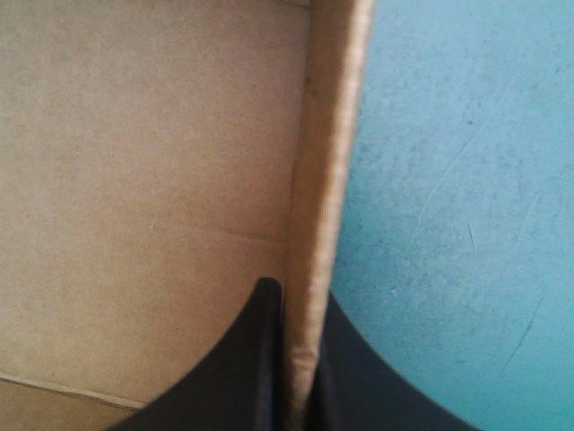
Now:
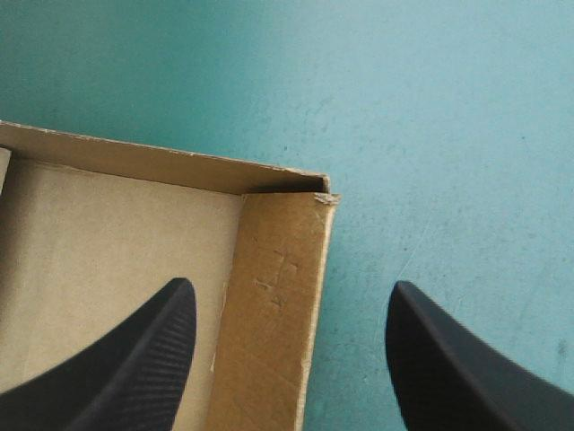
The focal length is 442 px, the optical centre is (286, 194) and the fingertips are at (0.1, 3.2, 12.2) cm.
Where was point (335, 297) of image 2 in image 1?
[363, 185]
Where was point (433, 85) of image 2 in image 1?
out of view
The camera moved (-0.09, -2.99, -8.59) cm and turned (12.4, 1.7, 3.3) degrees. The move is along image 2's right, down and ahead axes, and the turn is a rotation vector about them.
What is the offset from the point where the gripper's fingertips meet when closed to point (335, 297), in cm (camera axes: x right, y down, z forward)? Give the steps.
Same point in image 1: (363, 185)
Lens distortion: small
With the camera's turn undone = (363, 185) rotated by (-12.4, -1.7, -3.3) degrees = (353, 277)
Disparity in y = 277 − 297 = -20 px
Pixels from centre = 277 − 194 = 83 px
Depth = (focal length × move down − pixels from centre × move ahead) ÷ disparity = (442 × (-2.99) − 83 × (-8.59)) ÷ (-20) = (-1321.58 − (-712.97)) ÷ (-20) = -608.61 ÷ (-20) = 30.4 cm
Right of the camera = (x − centre x) × depth ÷ focal length = (335 − 286) × 30.4 ÷ 442 = 3.4 cm
Down from the camera = (y − centre y) × depth ÷ focal length = (297 − 194) × 30.4 ÷ 442 = 7.1 cm
From the fingertips = (right, down, depth) − fingertips = (3.4, 7.1, 30.4) − (0.1, 3.2, 12.2) = (3.3, 3.9, 18.2) cm
Between the fingers? no
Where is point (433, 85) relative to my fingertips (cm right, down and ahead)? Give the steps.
Same point in image 1: out of view, so can't triangulate
Depth by eye ≈ 32.4 cm
Right of the camera = (x − centre x) × depth ÷ focal length = (433 − 286) × 32.4 ÷ 442 = 10.8 cm
Down from the camera = (y − centre y) × depth ÷ focal length = (85 − 194) × 32.4 ÷ 442 = -8.0 cm
From the fingertips = (right, down, depth) − fingertips = (10.8, -8.0, 32.4) − (0.1, 3.2, 12.2) = (10.7, -11.2, 20.2) cm
Between the fingers? no
